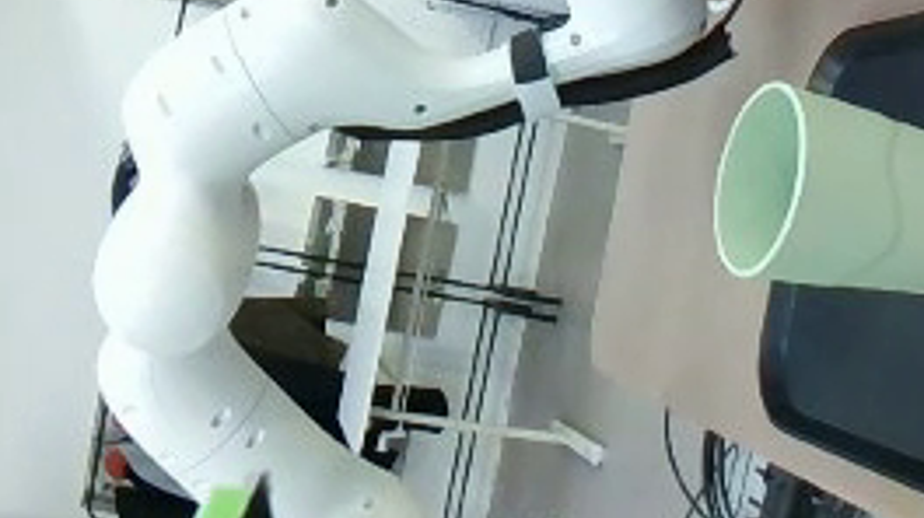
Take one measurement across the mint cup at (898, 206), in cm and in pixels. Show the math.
Actual size ≈ 7.2 cm
Edge pixels: (873, 288), (922, 131)
Apparent size = √((922 - 873)² + (288 - 131)²) = 164 px
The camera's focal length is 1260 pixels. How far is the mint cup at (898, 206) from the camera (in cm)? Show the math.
Distance = focal length × actual size / apparent size = 1260 × 7.2 / 164 = 55.3 cm
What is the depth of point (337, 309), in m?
4.093
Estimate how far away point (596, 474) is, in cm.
353.9
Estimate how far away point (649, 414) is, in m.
3.261
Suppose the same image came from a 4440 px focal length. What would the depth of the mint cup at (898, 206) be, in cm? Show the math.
Distance = focal length × actual size / apparent size = 4440 × 7.2 / 164 = 194.9 cm
